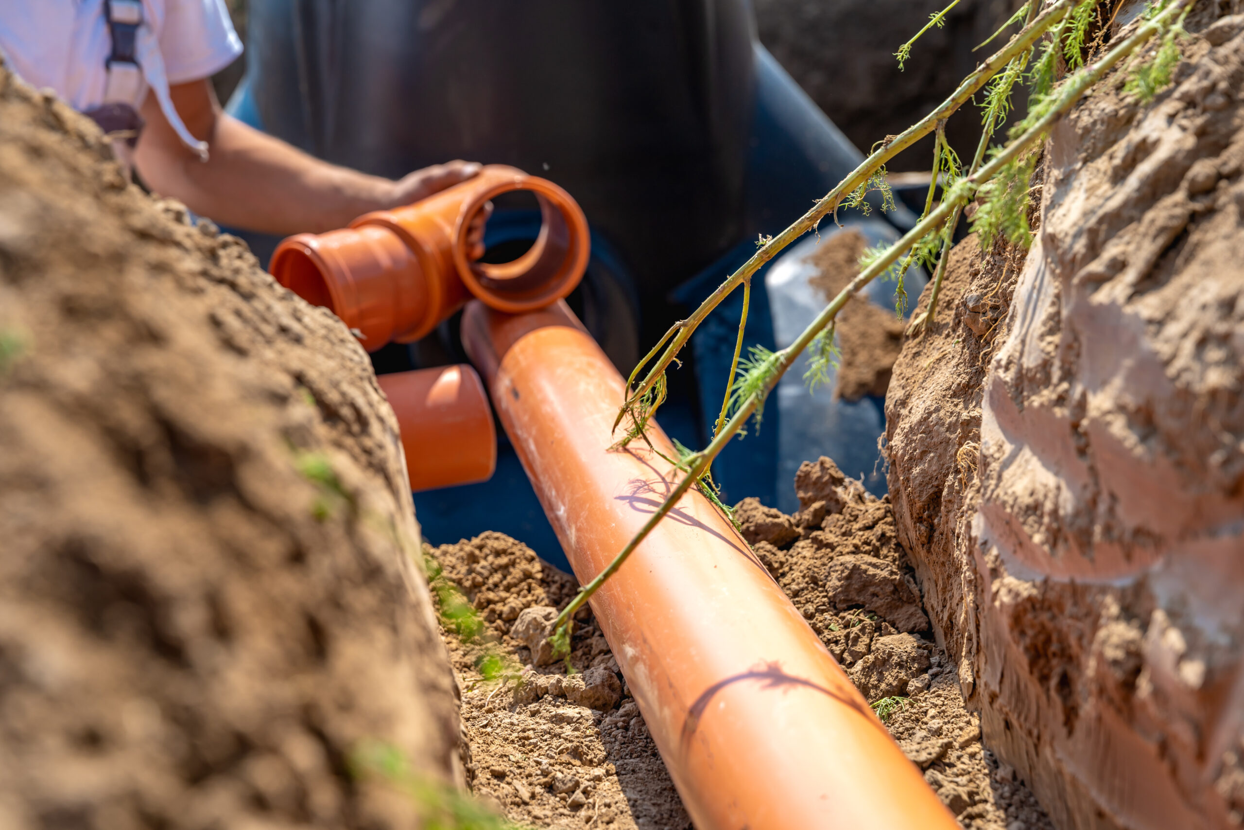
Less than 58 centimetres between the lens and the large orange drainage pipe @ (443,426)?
no
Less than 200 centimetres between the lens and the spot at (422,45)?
yes
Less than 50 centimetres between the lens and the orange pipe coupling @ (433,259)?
no
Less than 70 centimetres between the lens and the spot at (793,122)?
no
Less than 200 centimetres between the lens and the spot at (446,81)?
yes
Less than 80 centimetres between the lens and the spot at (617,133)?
no
